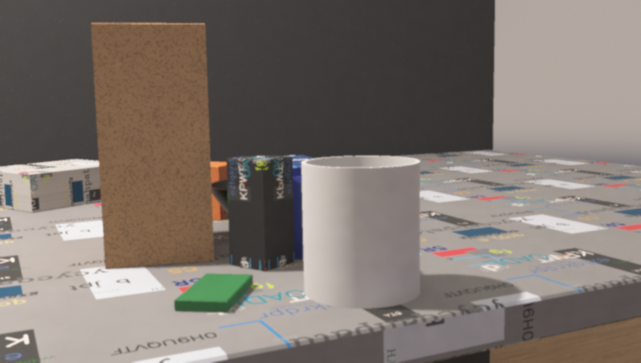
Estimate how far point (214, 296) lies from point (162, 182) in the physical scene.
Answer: approx. 5.7 inches
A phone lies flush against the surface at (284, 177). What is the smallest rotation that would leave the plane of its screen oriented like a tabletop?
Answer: approx. 90°
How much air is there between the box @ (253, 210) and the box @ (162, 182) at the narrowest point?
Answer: approx. 0.8 inches
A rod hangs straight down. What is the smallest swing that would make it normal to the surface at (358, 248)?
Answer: approx. 90°
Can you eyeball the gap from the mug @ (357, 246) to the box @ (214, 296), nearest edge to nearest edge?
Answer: approx. 1.6 inches
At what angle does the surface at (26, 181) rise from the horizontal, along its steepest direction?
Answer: approx. 90°
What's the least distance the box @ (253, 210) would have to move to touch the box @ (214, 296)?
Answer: approx. 1.4 inches
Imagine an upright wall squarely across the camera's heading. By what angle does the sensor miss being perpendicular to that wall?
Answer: approx. 83°
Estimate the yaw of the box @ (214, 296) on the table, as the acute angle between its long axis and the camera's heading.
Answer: approx. 9°
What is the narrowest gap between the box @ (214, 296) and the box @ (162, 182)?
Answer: approx. 2.6 inches
